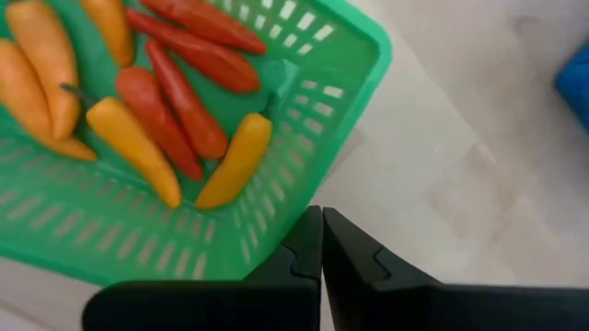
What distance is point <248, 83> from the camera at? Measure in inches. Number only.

5.1

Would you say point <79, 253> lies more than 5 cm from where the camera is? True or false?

True.

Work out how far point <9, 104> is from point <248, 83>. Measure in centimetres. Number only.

9.3

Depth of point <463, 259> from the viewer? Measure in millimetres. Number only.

193

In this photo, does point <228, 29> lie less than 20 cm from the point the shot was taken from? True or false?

True.

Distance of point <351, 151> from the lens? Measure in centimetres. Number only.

16.0

